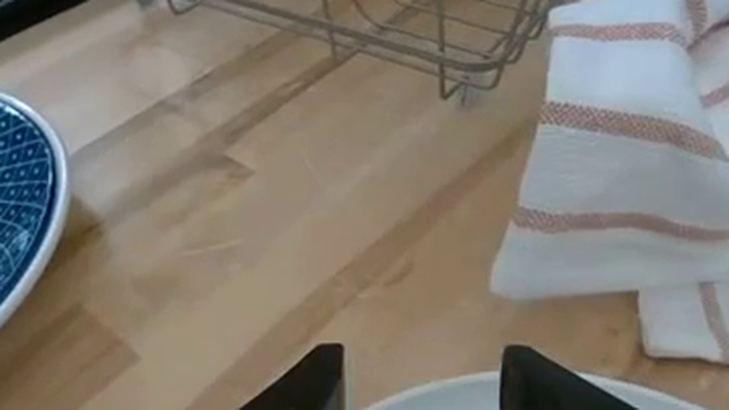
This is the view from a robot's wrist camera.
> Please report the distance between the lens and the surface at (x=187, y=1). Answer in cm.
Depth: 45.2 cm.
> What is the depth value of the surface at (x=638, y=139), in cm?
19.4 cm from the camera.
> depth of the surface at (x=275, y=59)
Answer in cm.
Around 39.5 cm.
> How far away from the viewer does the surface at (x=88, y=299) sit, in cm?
Around 26.5 cm.
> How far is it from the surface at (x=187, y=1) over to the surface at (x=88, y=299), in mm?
They're about 257 mm apart.
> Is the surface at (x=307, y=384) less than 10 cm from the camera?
yes
